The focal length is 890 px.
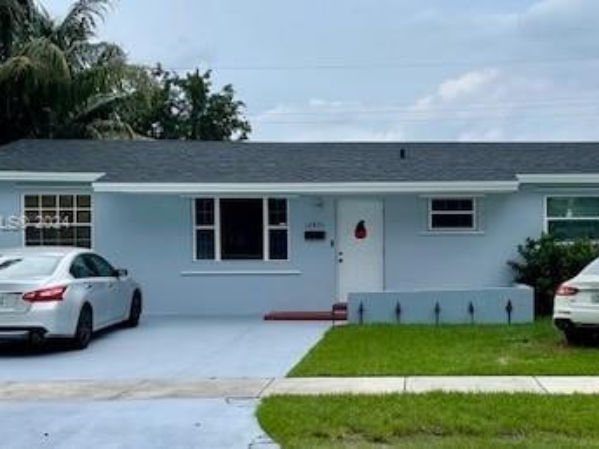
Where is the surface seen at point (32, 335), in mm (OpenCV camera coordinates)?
(-3480, 1449, 12085)

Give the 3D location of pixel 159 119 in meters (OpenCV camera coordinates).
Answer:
(-6.83, -5.17, 44.69)

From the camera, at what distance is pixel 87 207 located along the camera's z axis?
57.6ft

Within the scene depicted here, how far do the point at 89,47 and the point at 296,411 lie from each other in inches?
756

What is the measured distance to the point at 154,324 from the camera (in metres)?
15.9

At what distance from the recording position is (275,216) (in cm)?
1731

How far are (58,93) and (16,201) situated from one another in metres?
6.23

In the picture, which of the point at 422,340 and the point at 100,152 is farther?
the point at 100,152

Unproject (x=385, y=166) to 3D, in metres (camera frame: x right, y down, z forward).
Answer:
(1.69, -1.14, 17.40)

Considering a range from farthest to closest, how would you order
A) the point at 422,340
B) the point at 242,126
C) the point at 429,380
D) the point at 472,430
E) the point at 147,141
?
the point at 242,126 → the point at 147,141 → the point at 422,340 → the point at 429,380 → the point at 472,430

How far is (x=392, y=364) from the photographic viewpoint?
10.6 metres

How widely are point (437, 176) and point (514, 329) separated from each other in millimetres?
3765

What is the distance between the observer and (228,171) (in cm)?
1721

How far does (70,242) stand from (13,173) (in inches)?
65.2

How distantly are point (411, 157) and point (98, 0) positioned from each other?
1140 centimetres

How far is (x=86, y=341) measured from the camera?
1294cm

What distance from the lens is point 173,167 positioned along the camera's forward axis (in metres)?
17.6

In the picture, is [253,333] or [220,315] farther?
[220,315]

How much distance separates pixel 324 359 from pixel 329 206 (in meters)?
6.41

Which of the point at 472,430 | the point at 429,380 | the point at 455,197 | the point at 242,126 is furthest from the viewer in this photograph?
the point at 242,126

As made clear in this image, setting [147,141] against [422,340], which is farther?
[147,141]

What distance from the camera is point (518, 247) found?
16889 millimetres

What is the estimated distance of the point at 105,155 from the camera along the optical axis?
18532mm
